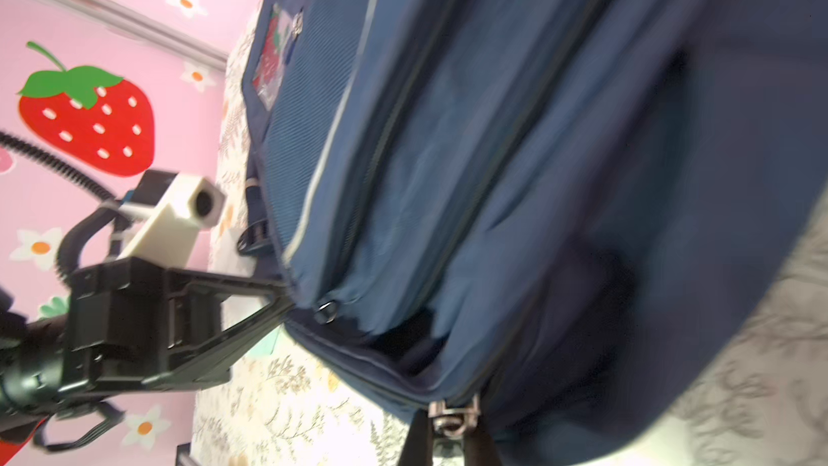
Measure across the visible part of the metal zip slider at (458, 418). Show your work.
Real size ≈ 1.2 cm
Endpoints: (432, 423), (480, 414)
Apparent size = √((480 - 432)² + (423 - 414)²) = 49 px
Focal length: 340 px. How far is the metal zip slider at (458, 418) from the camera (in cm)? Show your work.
Distance = focal length · real size / apparent size = 340 · 1.2 / 49 = 8.3 cm
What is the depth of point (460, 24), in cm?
7.2
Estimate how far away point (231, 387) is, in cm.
45.8
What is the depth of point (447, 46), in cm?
7.3
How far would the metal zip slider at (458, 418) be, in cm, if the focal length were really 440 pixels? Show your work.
Distance = focal length · real size / apparent size = 440 · 1.2 / 49 = 10.8 cm
